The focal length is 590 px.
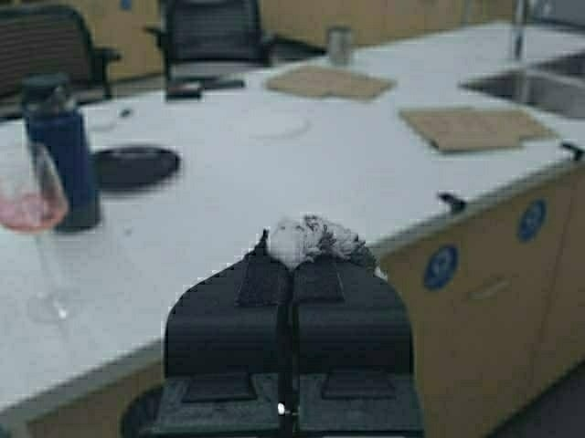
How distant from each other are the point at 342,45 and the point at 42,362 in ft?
4.27

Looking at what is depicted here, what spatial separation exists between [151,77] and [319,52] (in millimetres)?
1434

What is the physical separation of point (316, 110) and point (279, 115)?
97 millimetres

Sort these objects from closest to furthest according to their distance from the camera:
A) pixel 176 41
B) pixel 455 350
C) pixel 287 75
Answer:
pixel 455 350 → pixel 287 75 → pixel 176 41

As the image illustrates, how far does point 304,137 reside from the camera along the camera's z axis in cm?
125.1

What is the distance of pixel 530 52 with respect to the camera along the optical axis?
1949 mm

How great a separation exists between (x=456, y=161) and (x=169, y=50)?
1.69 m

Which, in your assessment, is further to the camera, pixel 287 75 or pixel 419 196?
pixel 287 75

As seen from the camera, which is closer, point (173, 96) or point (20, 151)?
point (20, 151)

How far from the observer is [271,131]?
4.165 ft

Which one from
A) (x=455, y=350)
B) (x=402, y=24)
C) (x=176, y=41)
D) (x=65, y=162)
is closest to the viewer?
(x=65, y=162)

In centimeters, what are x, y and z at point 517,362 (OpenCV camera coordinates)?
(51.9, 40.4, 149.6)

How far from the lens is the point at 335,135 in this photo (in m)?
1.26

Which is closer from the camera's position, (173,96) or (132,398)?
(132,398)

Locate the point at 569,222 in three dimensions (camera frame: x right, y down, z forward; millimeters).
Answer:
(586, 39, 1350)

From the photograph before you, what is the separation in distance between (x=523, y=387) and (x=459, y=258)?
704 millimetres

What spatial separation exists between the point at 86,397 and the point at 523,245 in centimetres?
92.1

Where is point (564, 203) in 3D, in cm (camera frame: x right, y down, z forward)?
(55.2, -0.3, 129.5)

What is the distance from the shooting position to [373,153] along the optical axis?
117.7cm

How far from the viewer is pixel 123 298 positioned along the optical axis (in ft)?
2.49

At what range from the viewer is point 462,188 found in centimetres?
103.8

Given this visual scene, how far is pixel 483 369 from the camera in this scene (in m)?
1.37

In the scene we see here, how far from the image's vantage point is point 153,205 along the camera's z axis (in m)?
0.98
